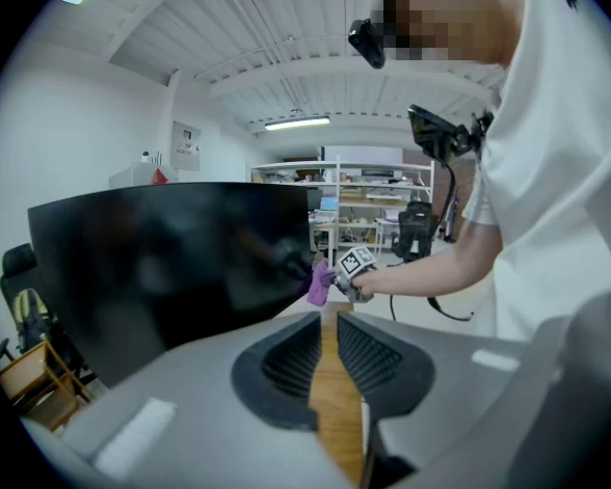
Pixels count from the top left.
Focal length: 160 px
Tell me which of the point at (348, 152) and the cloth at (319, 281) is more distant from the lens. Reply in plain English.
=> That would be the point at (348, 152).
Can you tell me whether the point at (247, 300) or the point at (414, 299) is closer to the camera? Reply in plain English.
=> the point at (247, 300)
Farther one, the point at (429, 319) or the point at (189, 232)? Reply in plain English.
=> The point at (429, 319) is more distant.
